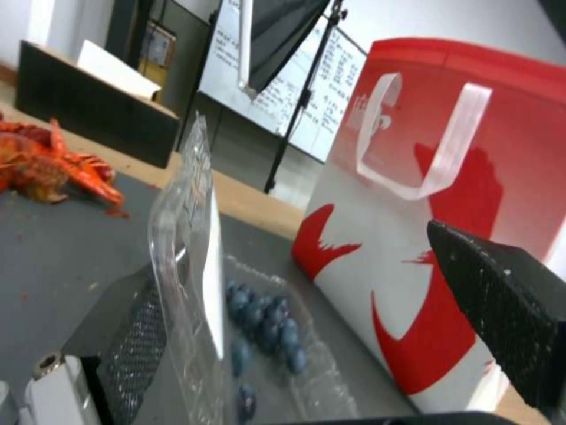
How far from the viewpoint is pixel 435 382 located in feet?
0.98

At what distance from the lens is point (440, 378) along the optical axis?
0.974ft

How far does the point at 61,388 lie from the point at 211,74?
7.957ft

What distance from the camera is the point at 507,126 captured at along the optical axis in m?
0.27

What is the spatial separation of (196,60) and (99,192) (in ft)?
7.67

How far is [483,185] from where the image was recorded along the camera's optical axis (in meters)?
0.28

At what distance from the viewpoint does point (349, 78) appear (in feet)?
8.83

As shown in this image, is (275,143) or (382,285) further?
(275,143)

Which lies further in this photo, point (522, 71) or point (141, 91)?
point (141, 91)

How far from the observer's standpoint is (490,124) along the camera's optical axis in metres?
0.28

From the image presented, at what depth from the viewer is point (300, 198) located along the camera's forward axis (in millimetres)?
3167

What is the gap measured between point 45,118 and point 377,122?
50.5 cm

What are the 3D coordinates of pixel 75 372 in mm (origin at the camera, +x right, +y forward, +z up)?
(-46, 64, -27)

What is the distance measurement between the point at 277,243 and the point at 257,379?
29.0 centimetres

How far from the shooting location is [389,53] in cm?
37.8

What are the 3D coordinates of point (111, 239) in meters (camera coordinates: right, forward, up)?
(-0.173, 0.293, -0.019)

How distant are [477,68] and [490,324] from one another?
0.927 ft

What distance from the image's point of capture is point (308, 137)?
275.1cm

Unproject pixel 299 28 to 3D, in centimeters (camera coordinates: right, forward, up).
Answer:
(7.3, 105.5, 51.9)

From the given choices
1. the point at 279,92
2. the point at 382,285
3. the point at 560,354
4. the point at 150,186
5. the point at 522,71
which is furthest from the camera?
the point at 279,92

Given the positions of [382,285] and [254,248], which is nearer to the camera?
[382,285]

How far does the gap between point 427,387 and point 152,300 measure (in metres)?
0.32

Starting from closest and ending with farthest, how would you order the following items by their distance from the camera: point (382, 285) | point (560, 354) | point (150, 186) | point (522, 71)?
point (560, 354) → point (522, 71) → point (382, 285) → point (150, 186)
